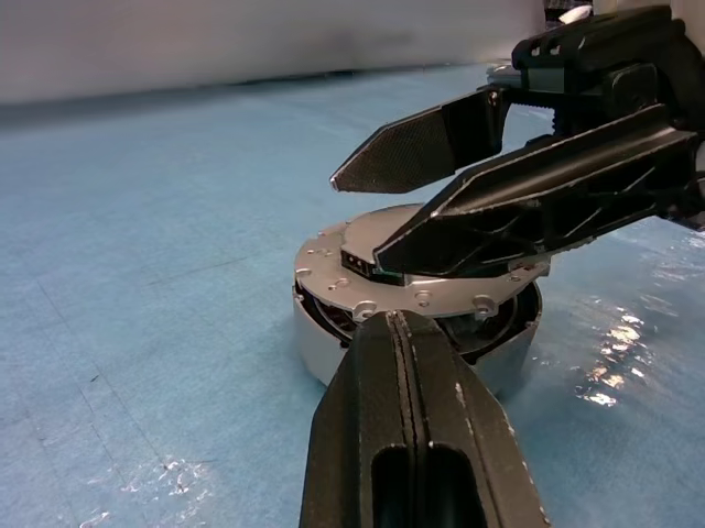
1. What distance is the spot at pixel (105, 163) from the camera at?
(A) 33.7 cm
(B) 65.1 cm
(A) 33.7 cm
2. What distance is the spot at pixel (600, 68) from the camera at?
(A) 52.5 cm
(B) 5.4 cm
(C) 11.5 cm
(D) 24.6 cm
(C) 11.5 cm
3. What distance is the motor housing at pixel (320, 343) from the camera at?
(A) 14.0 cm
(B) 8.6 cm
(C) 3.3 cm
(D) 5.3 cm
(A) 14.0 cm
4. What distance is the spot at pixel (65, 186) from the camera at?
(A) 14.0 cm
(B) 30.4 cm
(B) 30.4 cm
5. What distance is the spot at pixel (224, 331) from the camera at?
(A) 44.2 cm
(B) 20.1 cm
(B) 20.1 cm
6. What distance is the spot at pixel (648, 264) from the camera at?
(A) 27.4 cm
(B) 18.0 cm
(A) 27.4 cm
